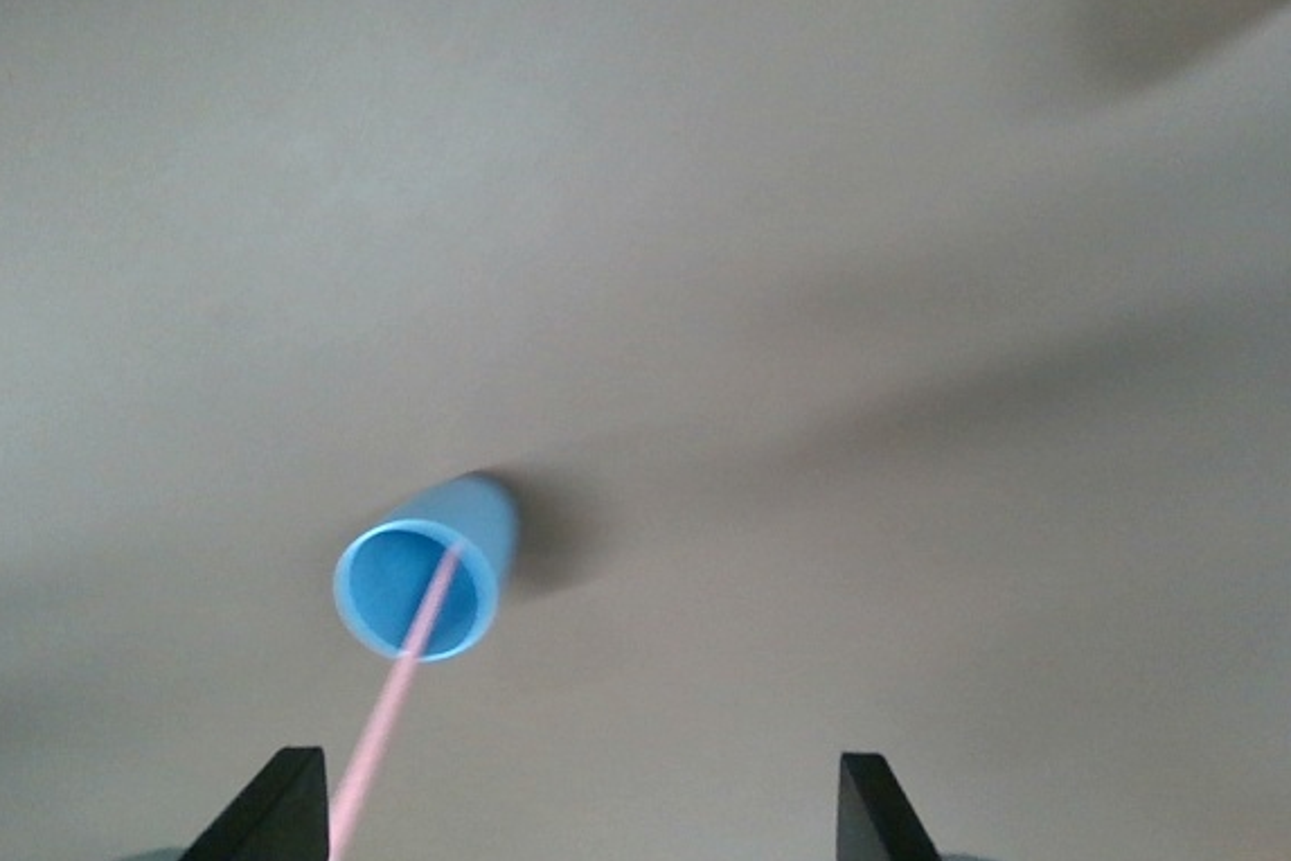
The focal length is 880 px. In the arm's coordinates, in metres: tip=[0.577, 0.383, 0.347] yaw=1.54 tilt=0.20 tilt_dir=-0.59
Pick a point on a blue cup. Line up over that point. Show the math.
Blue cup: at (386, 569)
Going straight down, the gripper lands at: (691, 382)
Offset right in the image ≈ -0.165 m
Offset up in the image ≈ -0.094 m
Image right, in the arm's axes = (cos(yaw), sin(yaw)) = (cos(1.54), sin(1.54)) = (0.031, 1.000)
Image up, in the arm's axes = (-sin(yaw), cos(yaw)) = (-1.000, 0.031)
Move = offset right * image right + offset up * image up = -0.165 * (0.031, 1.000) + (-0.094) * (-1.000, 0.031) = (0.089, -0.168) m
New position = tip + move = (0.577, 0.383) + (0.089, -0.168) = (0.666, 0.215) m
Distance to move = sqrt(0.089^2 + (-0.168)^2) = 0.190 m
Lined up before moving (within 0.02 m)? 0.190 >= 0.02, so no
